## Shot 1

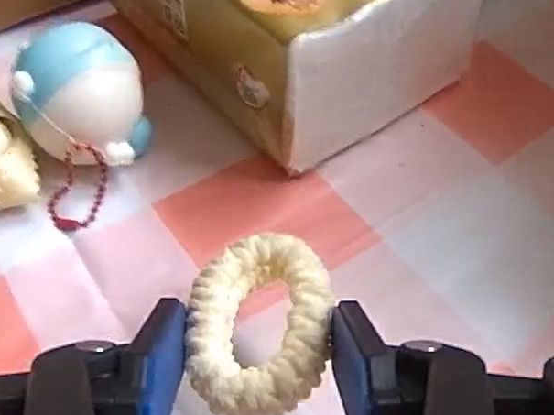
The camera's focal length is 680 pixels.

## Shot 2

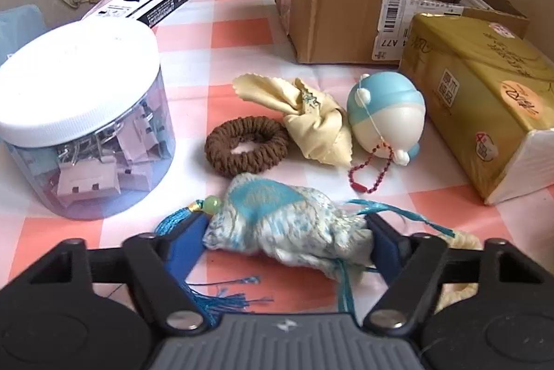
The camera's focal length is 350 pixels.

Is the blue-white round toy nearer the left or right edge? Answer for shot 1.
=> left
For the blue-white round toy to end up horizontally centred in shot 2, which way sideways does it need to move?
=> left
